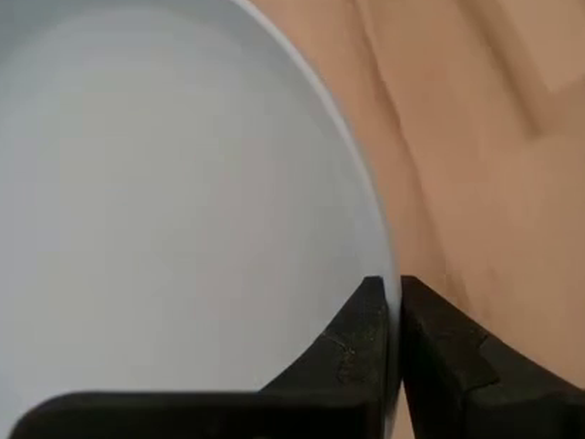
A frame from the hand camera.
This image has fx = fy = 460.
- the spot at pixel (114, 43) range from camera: 5.5 in
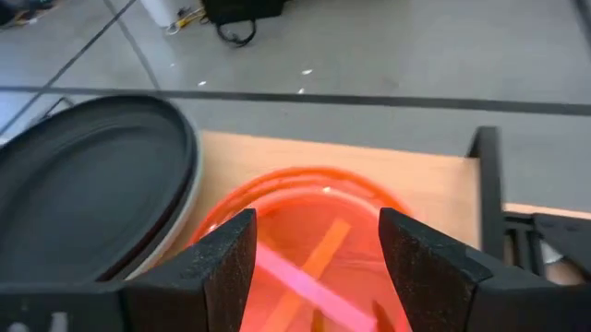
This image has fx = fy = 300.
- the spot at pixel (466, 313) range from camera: 2.5 in
